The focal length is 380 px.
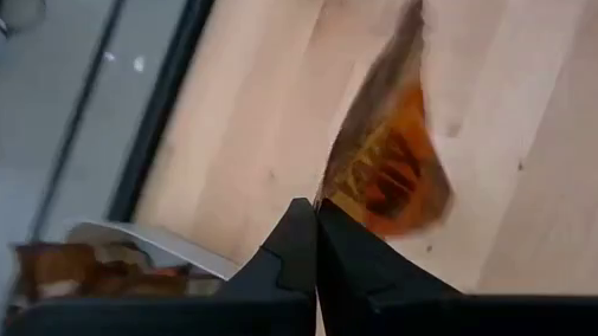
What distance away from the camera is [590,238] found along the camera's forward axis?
0.260 meters

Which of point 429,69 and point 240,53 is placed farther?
point 240,53

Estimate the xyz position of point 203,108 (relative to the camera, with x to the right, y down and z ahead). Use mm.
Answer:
(-93, -58, 365)

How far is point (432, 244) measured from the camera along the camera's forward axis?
29.0cm

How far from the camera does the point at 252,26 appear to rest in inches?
14.04

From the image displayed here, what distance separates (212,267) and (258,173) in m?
0.092

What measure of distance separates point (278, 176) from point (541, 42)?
0.723 feet

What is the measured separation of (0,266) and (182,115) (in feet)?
5.961

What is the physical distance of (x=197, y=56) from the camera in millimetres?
374

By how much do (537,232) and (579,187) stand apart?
1.57 inches

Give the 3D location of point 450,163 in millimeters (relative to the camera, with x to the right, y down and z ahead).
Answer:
(111, -3, 291)

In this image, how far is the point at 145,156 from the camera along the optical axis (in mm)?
366

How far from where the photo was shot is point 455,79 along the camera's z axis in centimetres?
29.6

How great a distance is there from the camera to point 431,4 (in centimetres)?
30.7

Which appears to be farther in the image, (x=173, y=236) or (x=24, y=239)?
(x=24, y=239)

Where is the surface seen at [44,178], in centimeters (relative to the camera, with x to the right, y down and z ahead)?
(-110.7, 4.4, 159.2)

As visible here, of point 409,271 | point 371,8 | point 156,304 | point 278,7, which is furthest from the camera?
point 278,7

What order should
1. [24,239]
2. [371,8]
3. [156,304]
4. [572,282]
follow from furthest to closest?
[24,239] → [371,8] → [572,282] → [156,304]

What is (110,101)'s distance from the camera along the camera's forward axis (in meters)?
1.507

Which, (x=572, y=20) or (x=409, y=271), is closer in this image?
(x=409, y=271)

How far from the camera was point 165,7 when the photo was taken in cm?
145.9

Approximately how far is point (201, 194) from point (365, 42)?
0.199 metres

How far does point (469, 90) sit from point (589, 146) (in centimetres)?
8.3
